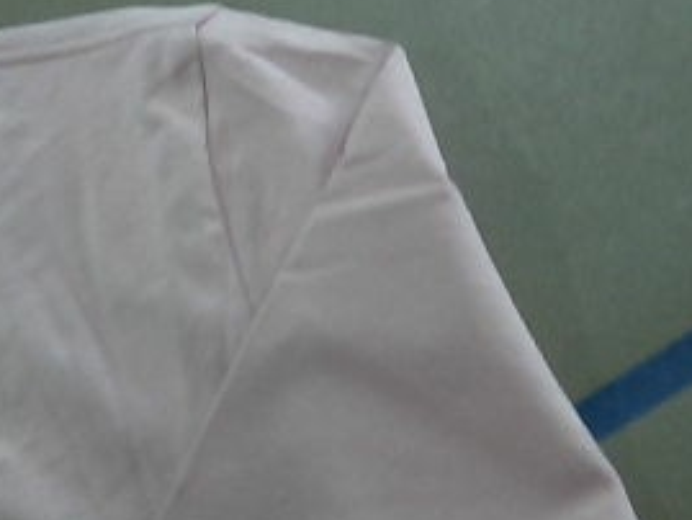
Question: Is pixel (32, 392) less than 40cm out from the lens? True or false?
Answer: True.

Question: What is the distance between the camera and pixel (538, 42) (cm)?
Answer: 30.0cm.

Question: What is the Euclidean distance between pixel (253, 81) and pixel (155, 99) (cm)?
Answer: 2.6cm.

